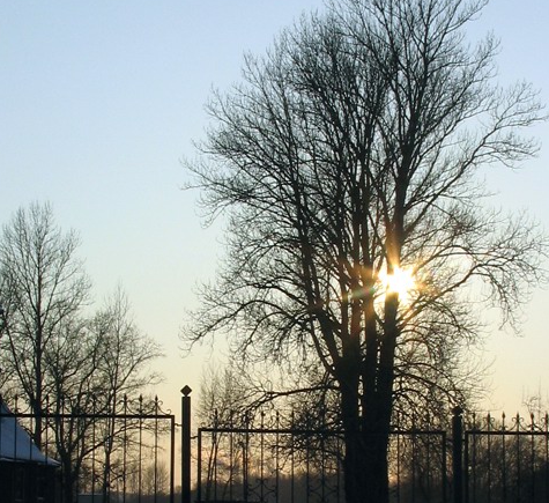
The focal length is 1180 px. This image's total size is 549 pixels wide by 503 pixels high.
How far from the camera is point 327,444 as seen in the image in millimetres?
26183

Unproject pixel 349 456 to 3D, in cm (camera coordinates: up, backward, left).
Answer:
(-419, -2419, -154)

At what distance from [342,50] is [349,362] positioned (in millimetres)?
7323

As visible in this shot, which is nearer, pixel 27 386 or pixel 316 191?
pixel 316 191

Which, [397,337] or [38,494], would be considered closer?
[397,337]

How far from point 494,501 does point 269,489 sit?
36725mm

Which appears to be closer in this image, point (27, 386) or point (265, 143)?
point (265, 143)

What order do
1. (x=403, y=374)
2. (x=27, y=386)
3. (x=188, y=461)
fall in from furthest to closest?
(x=27, y=386) > (x=403, y=374) > (x=188, y=461)

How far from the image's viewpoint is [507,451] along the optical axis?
5544cm

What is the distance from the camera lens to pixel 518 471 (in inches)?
662

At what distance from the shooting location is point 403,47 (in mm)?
28051

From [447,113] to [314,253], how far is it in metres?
4.56

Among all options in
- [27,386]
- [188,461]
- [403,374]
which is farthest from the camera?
[27,386]

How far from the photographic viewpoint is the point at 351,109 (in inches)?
1087

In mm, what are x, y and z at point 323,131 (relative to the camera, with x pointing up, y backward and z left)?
(2820, -27825, -1137)

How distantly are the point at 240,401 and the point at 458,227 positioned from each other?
6.47m

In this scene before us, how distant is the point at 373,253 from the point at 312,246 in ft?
4.80

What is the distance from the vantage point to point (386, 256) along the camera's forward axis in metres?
27.4

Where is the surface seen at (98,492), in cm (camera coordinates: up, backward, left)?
(-1001, -4888, 731)

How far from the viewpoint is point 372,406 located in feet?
84.8

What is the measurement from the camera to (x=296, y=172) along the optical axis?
2778 centimetres

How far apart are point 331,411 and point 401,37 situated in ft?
29.8

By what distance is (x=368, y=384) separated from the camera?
2595 cm
